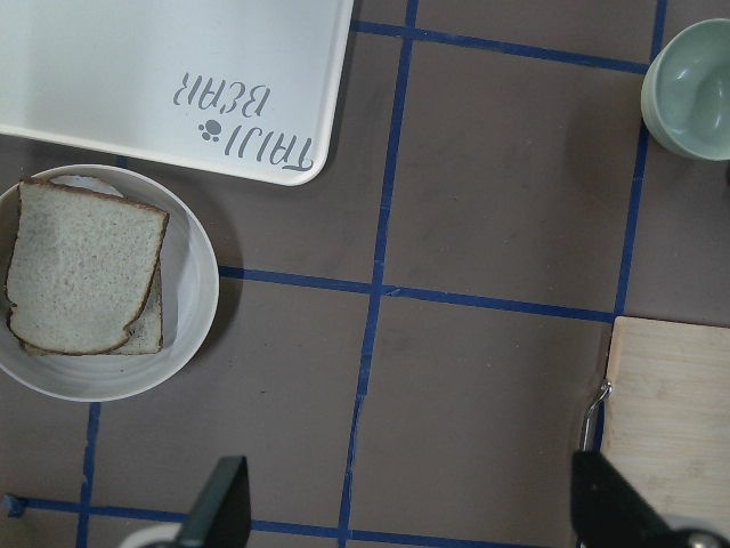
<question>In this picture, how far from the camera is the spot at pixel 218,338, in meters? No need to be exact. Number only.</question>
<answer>0.50</answer>
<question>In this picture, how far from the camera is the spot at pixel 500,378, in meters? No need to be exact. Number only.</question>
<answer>0.51</answer>
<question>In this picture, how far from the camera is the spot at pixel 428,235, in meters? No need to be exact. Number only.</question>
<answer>0.50</answer>
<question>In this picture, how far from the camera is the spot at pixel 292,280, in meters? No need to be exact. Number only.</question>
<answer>0.50</answer>
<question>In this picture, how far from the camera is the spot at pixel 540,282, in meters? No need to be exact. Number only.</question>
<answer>0.51</answer>
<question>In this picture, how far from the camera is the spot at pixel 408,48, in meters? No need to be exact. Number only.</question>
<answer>0.49</answer>
